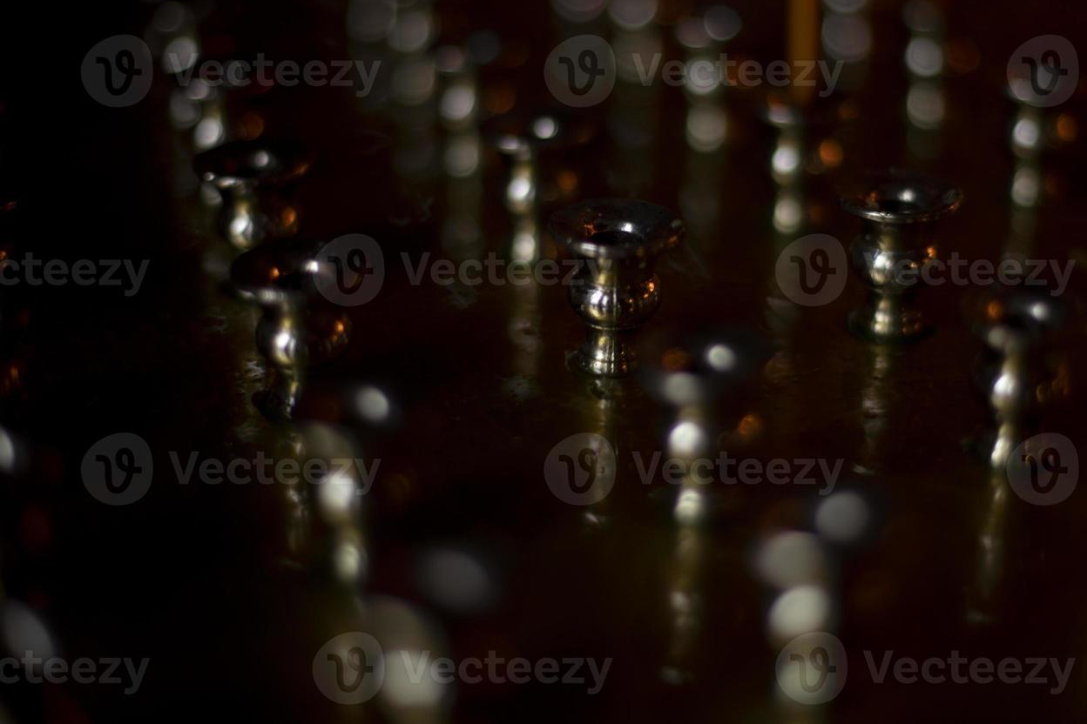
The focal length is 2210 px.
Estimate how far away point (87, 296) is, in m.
0.43
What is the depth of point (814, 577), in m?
0.33
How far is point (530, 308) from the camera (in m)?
0.43
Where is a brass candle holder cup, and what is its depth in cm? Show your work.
Position in the image: (289, 318)
Opposite edges: (280, 242), (291, 416)
Size in the image = √((291 − 280)² + (416 − 242)²) = 174 px
Actual size ≈ 3.1 cm
Depth = focal length × actual size / size in the image = 2210 × 3.1 / 174 = 39.4 cm
